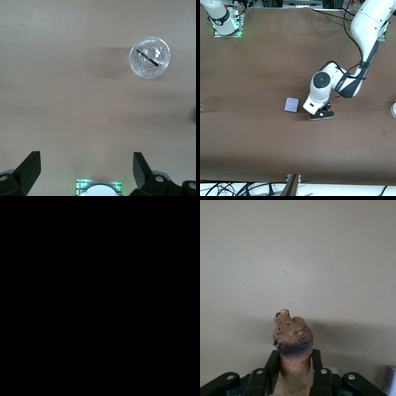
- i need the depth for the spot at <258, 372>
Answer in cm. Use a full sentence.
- Along the camera's viewing axis, the spot at <258, 372> is 11.8cm out.
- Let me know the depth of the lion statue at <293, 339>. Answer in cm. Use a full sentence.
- The distance between the lens and the lion statue at <293, 339> is 11.6cm.
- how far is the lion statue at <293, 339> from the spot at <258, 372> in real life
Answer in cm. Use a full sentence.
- Measured point to point, the spot at <258, 372> and the lion statue at <293, 339> are 3.6cm apart.
